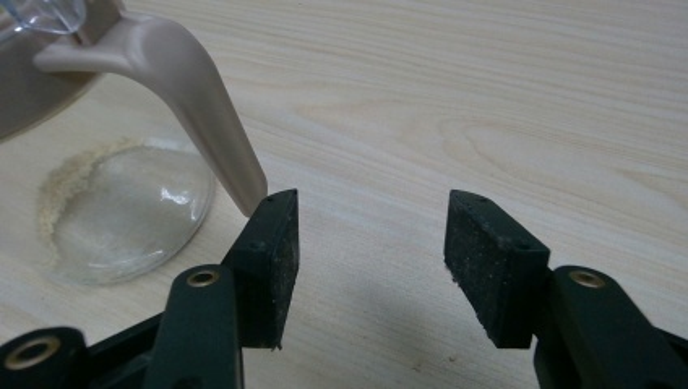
In this image, is the surface at (159,216) over 40 centimeters away from the camera?
a) Yes b) No
Answer: b) No
What's the spatial distance between the jar near (122,206) and the beige handle near (182,89)?
a) 10 centimeters b) 21 centimeters c) 41 centimeters d) 5 centimeters
Answer: a) 10 centimeters
Looking at this photo, is the jar near (122,206) or the beige handle near (182,89) farther from where the picture was taken?
a) the beige handle b) the jar
Answer: b) the jar
